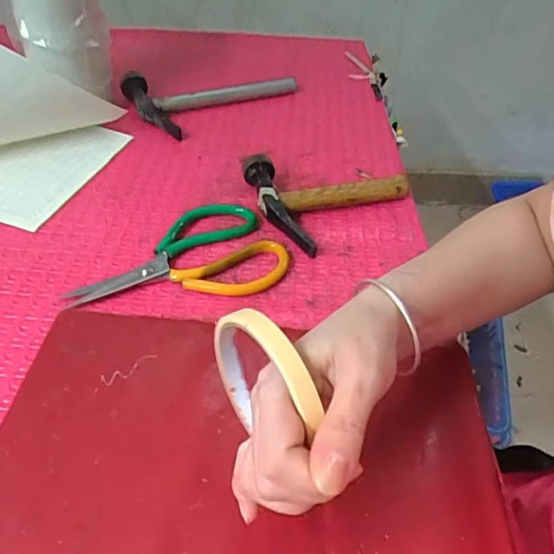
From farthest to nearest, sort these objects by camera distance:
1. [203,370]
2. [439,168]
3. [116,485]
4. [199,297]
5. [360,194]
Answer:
[439,168] > [360,194] > [199,297] > [203,370] > [116,485]

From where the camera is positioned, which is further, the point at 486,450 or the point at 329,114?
the point at 329,114

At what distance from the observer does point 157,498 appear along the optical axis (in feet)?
0.961

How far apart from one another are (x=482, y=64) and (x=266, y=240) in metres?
1.206

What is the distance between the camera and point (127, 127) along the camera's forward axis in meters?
0.615

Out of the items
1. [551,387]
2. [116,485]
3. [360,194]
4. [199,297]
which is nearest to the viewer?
[116,485]

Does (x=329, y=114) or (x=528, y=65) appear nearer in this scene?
(x=329, y=114)

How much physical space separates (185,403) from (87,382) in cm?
6.9

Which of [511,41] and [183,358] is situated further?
[511,41]

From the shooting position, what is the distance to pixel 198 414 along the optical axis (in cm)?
33.2

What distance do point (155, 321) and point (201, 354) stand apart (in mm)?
52

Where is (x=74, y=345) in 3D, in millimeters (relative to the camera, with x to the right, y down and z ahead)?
(-143, 49, 364)

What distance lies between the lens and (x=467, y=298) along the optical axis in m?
0.315

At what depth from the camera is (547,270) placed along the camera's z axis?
0.353m

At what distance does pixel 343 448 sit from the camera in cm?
20.0

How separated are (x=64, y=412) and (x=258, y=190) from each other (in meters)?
0.278

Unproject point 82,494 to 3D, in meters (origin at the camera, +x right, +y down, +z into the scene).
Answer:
(-0.110, 0.123, 0.291)

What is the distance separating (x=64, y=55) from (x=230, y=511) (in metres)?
0.531

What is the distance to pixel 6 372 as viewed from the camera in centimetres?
37.4

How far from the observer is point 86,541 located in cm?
27.4

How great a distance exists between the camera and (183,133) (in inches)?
24.60

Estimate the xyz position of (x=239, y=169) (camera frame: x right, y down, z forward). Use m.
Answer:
(-0.042, -0.120, 0.570)

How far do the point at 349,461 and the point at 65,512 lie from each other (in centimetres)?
18.0
